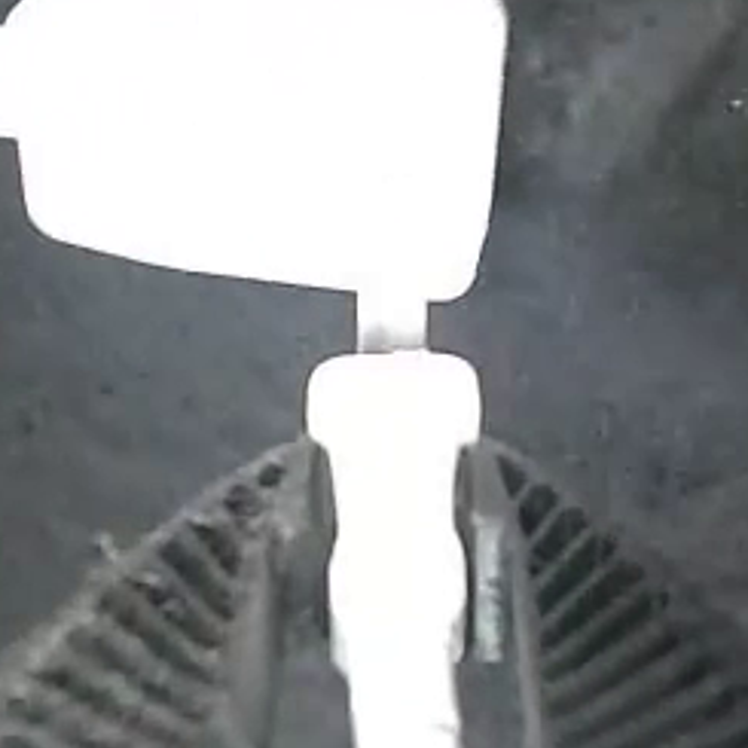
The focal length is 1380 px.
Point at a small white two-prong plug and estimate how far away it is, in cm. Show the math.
Pixel: (392, 578)
Edges: (331, 613), (465, 613)
Apparent span = 465 - 331 = 134 px
Real span: about 1.2 cm
Distance from the camera = focal length * real span / apparent span = 1380 * 1.2 / 134 = 12.4 cm
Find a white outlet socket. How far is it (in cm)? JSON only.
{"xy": [251, 151], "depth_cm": 14.0}
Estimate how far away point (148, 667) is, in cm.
9.9
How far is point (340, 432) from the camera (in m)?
0.13
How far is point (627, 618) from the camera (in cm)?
10.6
